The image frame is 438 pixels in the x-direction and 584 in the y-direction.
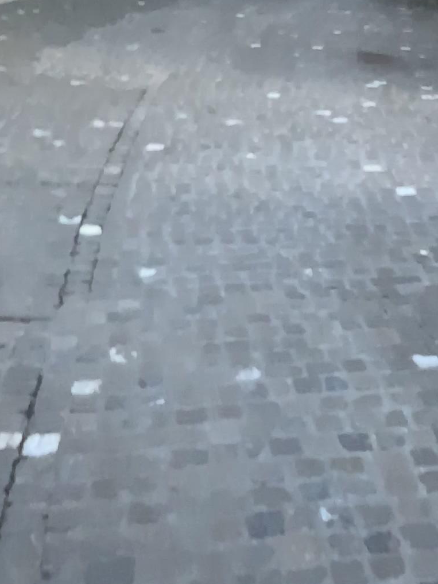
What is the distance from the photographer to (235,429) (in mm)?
2580

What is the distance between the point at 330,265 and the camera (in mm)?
3742

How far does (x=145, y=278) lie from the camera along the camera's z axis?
3.66 meters

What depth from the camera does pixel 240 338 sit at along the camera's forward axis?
10.3 ft

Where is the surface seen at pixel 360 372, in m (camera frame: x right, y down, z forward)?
(0.44, 0.25, 2.86)

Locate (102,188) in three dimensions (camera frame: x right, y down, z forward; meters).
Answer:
(-0.60, -0.54, 4.76)

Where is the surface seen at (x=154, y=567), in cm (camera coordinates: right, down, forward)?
(-14, 59, 204)

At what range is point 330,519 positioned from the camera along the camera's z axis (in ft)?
7.09

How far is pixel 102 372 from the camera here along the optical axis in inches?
115

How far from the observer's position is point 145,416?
2.67 meters

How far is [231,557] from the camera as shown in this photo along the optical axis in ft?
6.73

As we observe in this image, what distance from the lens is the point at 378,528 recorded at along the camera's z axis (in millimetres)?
2117
